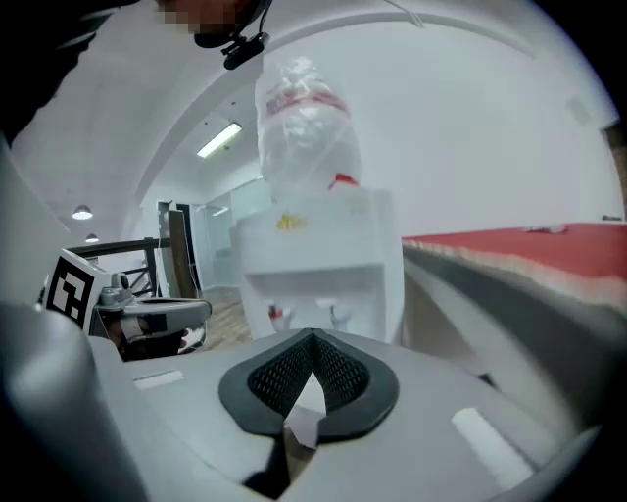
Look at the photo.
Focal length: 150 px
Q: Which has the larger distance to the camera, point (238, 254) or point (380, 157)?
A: point (380, 157)
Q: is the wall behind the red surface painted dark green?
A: no, that wall is white.
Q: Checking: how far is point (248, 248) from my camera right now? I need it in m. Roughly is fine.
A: 0.25
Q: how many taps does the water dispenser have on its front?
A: there are two taps on the front.
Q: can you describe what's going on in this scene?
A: it's a wide fisheye view of a bright indoor room, with dark gripper fingers at the bottom centre. a white water dispenser with a plastic-wrapped bottle on top stands in the middle. there's a red surface on the right, and some equipment with a black and white marker on the left.
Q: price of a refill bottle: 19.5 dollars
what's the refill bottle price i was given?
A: 19.5 dollars
